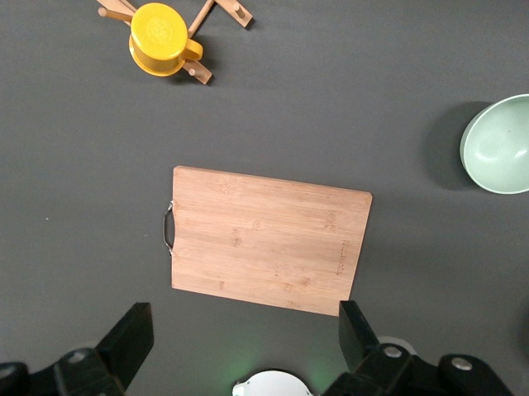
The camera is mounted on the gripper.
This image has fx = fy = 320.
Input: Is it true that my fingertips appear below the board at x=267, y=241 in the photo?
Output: Yes.
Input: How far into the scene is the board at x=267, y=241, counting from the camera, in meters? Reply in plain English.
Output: Depth: 0.559 m.
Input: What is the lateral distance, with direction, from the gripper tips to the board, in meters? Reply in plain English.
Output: Looks like 0.010 m to the right.
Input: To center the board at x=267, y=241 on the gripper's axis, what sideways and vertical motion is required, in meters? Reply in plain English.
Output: Shift 0.010 m to the right and 0.042 m down.
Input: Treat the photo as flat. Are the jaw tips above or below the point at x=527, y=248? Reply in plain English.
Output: In the photo, the jaw tips are below the point at x=527, y=248.
